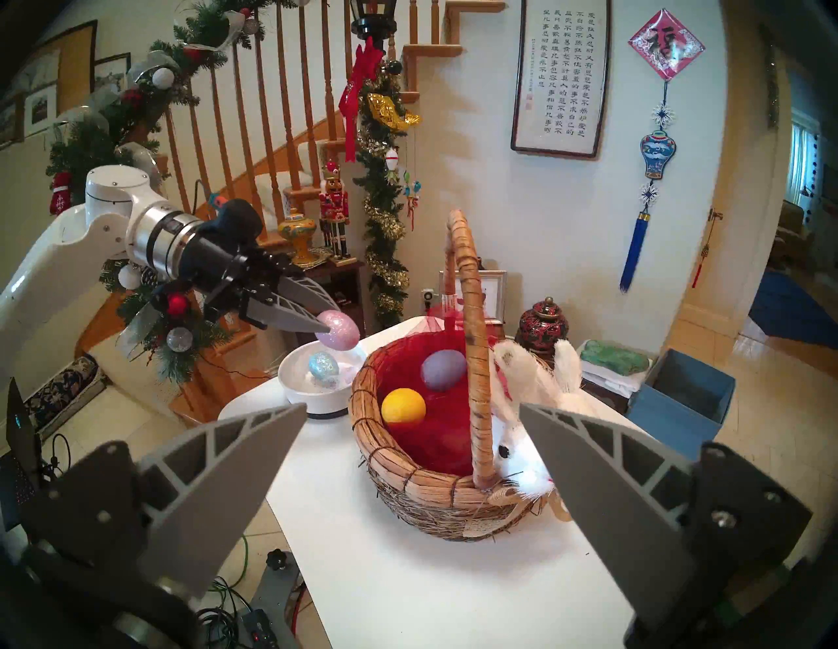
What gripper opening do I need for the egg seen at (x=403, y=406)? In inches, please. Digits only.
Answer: 1.6
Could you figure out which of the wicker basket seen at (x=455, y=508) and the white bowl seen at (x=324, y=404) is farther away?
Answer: white bowl
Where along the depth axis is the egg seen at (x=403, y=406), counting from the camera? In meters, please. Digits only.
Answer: 0.285
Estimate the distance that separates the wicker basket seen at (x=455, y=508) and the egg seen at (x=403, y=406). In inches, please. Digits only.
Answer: 3.7
